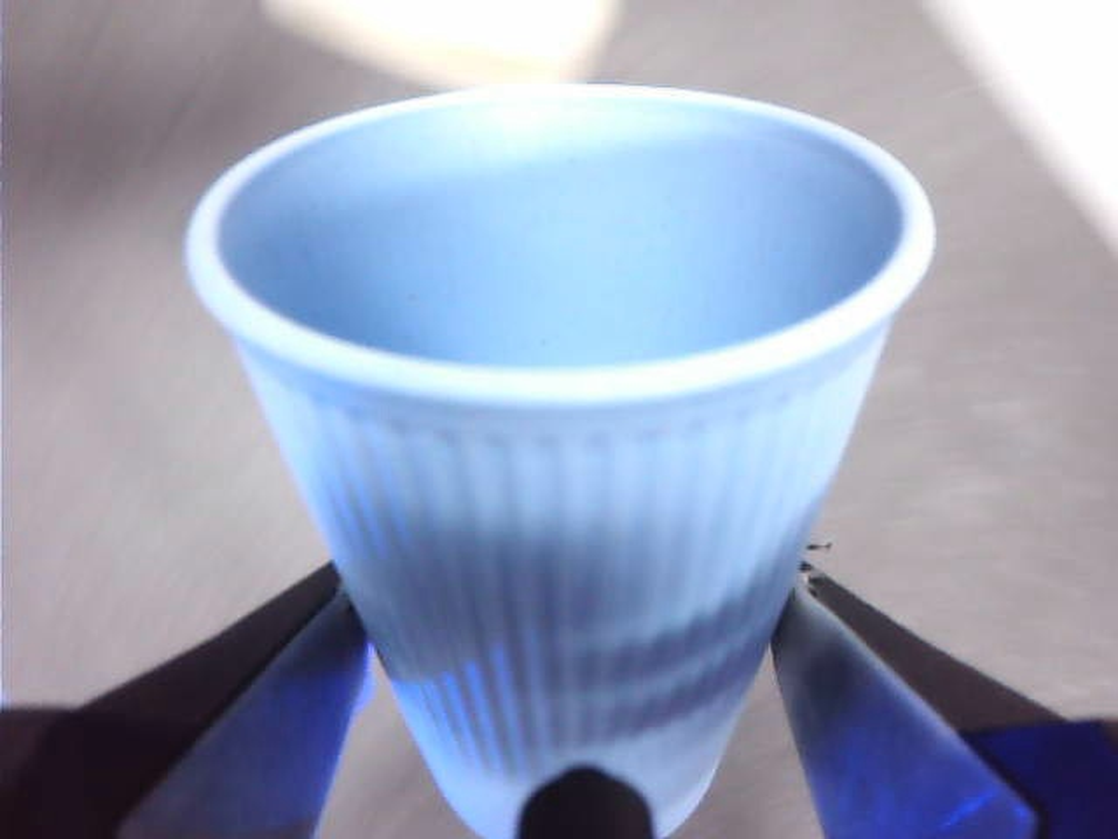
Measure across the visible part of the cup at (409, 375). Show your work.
Actual size ≈ 6.6 cm
Edge pixels: (196, 286), (802, 541)
Apparent size = √((802 - 196)² + (541 - 286)²) = 657 px
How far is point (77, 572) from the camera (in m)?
0.261
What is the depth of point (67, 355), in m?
0.279
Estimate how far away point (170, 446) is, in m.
0.285
